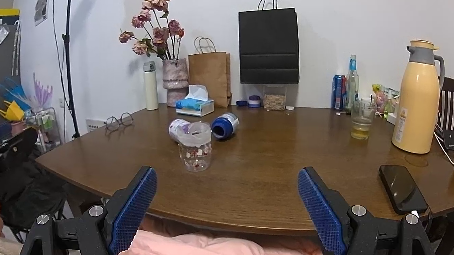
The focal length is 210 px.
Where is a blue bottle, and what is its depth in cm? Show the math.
Position in the image: (225, 124)
Edges: (219, 116), (231, 136)
Size in pixels = √((231 - 219)² + (136 - 116)²) = 23 px
Real size ≈ 6.5 cm
Distance = focal length × real size / size in pixels = 210 × 6.5 / 23 = 59.3 cm
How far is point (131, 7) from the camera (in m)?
1.073
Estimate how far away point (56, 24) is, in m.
1.269
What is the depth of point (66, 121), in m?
1.478
